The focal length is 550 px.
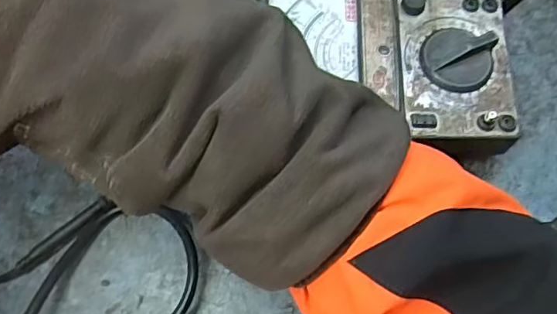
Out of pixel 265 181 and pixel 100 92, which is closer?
pixel 100 92

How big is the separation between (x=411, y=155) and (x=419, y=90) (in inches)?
4.03

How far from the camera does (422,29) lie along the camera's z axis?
1.192 ft

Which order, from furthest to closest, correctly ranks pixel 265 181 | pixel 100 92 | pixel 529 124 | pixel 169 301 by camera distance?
pixel 529 124 > pixel 169 301 > pixel 265 181 > pixel 100 92

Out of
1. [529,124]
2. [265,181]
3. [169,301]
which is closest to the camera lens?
[265,181]

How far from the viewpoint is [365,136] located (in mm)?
246

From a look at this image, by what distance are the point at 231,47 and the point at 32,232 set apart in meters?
0.207

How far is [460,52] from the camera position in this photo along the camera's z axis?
13.62 inches

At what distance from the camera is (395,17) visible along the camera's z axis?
360mm

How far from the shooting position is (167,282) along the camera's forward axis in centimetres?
34.5

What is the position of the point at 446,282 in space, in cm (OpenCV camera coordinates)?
(7.1, 5.3, 22.8)

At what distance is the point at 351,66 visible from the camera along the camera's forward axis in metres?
0.348

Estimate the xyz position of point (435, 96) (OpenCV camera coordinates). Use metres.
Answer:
(0.098, -0.038, 0.344)

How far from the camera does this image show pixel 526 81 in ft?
1.293

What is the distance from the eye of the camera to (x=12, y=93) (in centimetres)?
20.7

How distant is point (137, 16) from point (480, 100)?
0.723 feet

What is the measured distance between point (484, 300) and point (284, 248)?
0.283ft

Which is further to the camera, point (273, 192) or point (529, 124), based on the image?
point (529, 124)

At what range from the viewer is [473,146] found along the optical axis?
345 mm

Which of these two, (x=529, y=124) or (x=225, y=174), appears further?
(x=529, y=124)

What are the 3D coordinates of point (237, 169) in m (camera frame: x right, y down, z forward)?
(-0.017, 0.005, 0.226)

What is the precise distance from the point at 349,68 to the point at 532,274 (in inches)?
6.85

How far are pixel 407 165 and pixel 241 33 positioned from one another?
0.095m
